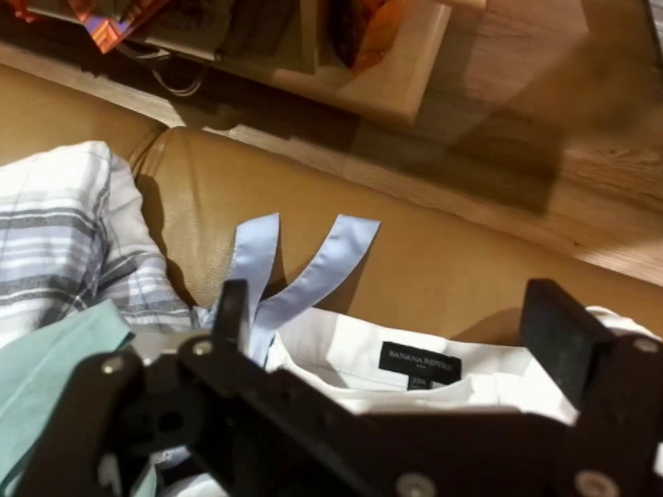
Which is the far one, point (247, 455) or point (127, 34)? point (127, 34)
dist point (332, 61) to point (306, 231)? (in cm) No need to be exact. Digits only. 43
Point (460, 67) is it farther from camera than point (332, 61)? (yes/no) Yes.
